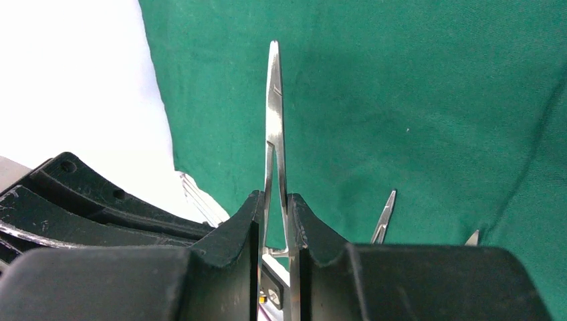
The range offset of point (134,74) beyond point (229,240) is 47.7 cm.
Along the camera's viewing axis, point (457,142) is 16.7 cm out.
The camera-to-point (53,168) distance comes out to 16.1 cm.
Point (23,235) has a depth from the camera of 13.5 cm.
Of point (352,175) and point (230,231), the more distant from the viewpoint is point (352,175).
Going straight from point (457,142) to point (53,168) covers 23.1 cm.
